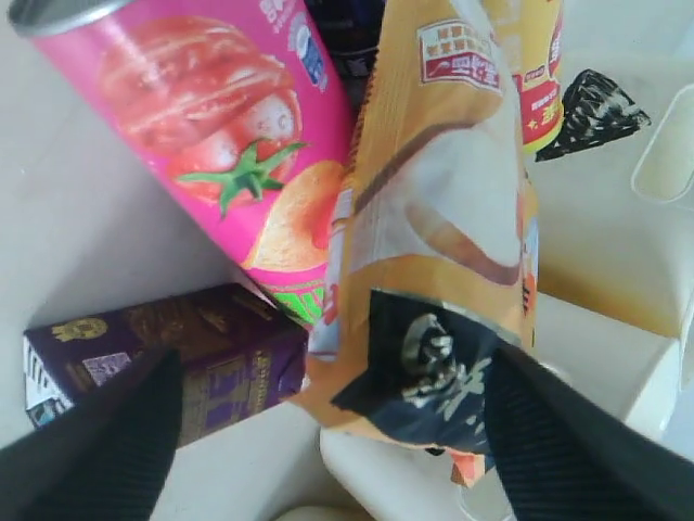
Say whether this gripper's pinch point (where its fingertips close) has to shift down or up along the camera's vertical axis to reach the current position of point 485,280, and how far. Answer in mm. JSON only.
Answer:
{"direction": "up", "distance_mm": 21}

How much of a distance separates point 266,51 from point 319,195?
46 mm

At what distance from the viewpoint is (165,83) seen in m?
0.13

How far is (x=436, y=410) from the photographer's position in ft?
0.40

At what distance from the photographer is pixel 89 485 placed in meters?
0.07

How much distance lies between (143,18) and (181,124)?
2.5cm

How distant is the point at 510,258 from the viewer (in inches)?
5.91

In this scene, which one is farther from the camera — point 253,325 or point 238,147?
point 253,325

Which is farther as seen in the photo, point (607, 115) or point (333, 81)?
point (607, 115)

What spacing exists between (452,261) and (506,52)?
131mm

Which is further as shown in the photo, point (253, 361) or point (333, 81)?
point (253, 361)

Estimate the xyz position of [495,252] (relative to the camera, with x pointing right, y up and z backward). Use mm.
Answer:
(40, -4, -145)

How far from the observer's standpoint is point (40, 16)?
12.4 centimetres

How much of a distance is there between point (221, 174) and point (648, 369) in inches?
8.28

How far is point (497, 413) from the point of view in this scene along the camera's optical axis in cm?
10.2

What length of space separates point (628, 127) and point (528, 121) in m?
0.11

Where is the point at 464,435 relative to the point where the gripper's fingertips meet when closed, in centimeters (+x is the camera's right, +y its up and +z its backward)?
(2.9, -1.5, -0.7)

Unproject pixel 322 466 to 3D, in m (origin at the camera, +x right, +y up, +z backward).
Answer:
(-0.015, -0.152, -0.360)

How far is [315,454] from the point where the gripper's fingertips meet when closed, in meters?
0.25

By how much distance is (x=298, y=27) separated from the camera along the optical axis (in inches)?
5.75

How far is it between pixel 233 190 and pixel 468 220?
66mm

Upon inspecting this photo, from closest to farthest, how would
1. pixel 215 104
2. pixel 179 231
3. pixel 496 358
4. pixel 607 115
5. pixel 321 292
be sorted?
pixel 496 358
pixel 215 104
pixel 321 292
pixel 179 231
pixel 607 115

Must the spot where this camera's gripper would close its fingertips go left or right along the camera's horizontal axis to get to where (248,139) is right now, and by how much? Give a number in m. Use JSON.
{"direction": "left", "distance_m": 0.026}

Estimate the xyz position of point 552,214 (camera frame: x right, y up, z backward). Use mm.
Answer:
(127, 15, -330)

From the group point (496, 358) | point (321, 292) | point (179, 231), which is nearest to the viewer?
point (496, 358)

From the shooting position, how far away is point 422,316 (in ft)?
0.41

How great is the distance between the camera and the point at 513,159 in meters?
0.16
